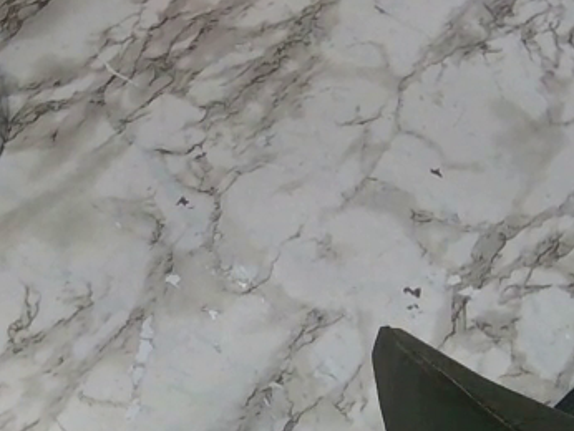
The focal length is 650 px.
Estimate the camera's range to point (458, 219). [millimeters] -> about 394 mm
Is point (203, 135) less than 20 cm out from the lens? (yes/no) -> no
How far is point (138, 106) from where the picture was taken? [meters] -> about 0.386 m
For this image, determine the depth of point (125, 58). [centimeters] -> about 39.8 cm
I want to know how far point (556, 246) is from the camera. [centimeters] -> about 39.9 cm
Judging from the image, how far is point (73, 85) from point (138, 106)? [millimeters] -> about 41 mm
